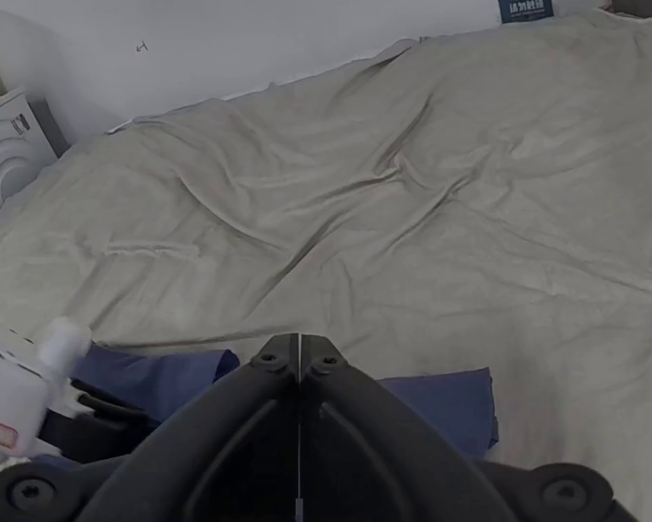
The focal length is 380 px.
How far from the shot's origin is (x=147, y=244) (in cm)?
53.7

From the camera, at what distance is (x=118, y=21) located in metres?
1.047

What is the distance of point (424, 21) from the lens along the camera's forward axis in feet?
3.180

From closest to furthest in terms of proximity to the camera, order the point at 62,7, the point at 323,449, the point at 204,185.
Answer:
the point at 323,449
the point at 204,185
the point at 62,7

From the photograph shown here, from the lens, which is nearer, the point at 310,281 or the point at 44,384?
the point at 44,384

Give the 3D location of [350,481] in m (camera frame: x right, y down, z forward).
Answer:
(0.006, 0.048, 0.076)

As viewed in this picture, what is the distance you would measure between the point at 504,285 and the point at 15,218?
1154mm

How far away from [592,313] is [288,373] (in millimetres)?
297

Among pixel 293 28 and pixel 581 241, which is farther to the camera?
pixel 293 28

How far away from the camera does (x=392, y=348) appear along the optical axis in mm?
329

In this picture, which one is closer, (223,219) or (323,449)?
(323,449)

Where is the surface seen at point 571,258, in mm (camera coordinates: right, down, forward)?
(232, 10, 323)

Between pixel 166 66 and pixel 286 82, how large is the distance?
1.571 feet

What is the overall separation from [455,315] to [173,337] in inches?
11.30

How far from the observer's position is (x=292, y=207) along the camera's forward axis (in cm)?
50.5

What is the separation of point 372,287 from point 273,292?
0.337 feet

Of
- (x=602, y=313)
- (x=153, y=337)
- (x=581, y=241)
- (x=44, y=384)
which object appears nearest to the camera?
(x=44, y=384)

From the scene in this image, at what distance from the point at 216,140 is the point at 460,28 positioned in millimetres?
807

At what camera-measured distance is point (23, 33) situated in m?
1.085

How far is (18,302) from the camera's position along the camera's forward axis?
527 millimetres

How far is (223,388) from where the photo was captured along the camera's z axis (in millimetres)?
89

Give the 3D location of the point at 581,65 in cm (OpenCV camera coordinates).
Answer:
(48.7, -32.8, 55.1)

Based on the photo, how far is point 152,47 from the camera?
43.70 inches
